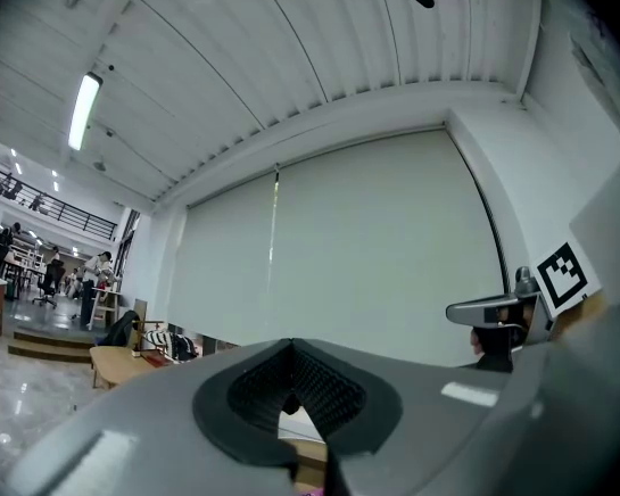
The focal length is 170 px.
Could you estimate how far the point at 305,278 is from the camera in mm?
1288

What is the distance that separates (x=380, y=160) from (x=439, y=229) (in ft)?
2.489

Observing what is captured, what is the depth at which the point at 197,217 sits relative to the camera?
2.184m

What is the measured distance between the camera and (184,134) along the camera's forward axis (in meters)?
1.511

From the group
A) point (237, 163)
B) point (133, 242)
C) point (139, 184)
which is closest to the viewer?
point (237, 163)

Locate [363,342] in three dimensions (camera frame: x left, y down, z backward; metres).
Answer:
(-0.355, 0.607, -1.003)

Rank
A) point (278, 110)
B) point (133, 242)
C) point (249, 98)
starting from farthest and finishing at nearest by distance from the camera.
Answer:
point (133, 242) > point (278, 110) > point (249, 98)

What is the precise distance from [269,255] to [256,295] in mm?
368

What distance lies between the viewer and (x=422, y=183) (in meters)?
1.190

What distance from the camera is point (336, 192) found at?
1.437 meters

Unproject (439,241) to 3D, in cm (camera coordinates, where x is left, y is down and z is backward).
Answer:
(-87.9, -4.8, -103.4)

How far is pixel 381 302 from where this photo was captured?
1.051m

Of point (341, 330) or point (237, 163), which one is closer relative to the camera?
point (341, 330)

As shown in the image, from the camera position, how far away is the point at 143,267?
7.036ft

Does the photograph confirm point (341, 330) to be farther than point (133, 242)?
No

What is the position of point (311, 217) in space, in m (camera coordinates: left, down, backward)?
(-0.011, -0.257, -1.445)

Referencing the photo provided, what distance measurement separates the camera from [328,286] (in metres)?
1.207

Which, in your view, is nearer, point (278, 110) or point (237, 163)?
point (278, 110)

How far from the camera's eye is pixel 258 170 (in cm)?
189.0

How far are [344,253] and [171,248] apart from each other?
2451mm

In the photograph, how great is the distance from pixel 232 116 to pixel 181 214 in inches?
68.74

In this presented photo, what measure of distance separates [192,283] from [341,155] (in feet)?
7.217

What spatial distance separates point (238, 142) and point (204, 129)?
0.435 metres
